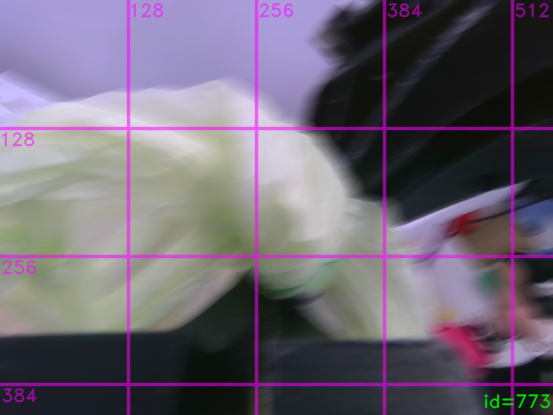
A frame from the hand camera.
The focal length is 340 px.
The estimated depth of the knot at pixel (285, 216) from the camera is 3.5 in.
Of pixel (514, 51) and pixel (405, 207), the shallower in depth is pixel (514, 51).
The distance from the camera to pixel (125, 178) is 4.0 in.
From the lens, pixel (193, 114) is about 4.0 in away.
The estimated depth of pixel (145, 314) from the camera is 4.2 in.
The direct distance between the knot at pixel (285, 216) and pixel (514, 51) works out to 2.6 in.
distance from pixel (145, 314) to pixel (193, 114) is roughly 2.5 in
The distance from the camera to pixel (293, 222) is 3.5 in.
